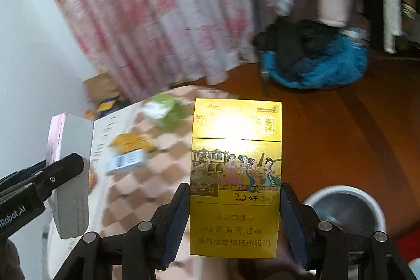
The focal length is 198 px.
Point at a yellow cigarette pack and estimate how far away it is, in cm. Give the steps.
Position in the image: (236, 175)
Edge pixels: (190, 177), (282, 179)
Span in the image = √((282 − 190)² + (179 − 177)²) = 92 px
True span ≈ 5.3 cm
Depth = focal length × true span / span in the image = 198 × 5.3 / 92 = 11.4 cm
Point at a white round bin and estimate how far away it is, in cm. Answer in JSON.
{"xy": [348, 207], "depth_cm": 50.1}
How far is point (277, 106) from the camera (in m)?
0.117
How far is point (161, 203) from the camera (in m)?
0.366
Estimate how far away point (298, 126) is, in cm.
93.0
